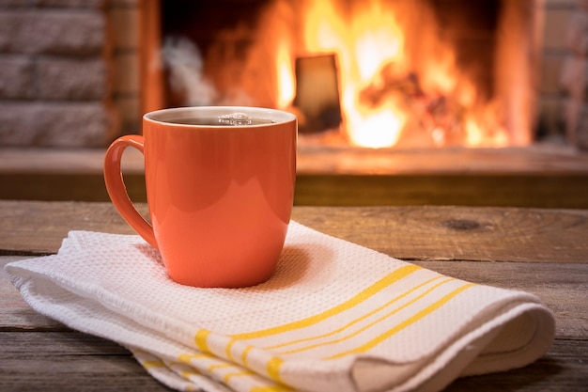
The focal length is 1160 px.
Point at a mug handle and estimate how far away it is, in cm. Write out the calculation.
Position in the image: (120, 186)
Edge pixels: (115, 140), (155, 248)
Size in the image = √((155 - 115)² + (248 - 140)²) = 115 px
Physical size ≈ 6.6 cm
Distance = focal length · physical size / size in the image = 1160 · 6.6 / 115 = 66.6 cm
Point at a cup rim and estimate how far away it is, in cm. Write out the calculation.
Position in the image: (218, 112)
Edge pixels: (143, 116), (295, 116)
Size in the image = 295 - 143 = 152 px
Physical size ≈ 8.5 cm
Distance = focal length · physical size / size in the image = 1160 · 8.5 / 152 = 64.9 cm
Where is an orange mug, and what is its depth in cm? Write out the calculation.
Position in the image: (211, 191)
Edge pixels: (187, 108), (241, 285)
Size in the image = √((241 - 187)² + (285 - 108)²) = 185 px
Physical size ≈ 9.9 cm
Distance = focal length · physical size / size in the image = 1160 · 9.9 / 185 = 62.1 cm
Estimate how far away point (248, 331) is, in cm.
55.9
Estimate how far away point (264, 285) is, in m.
0.626
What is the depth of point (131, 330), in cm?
57.0
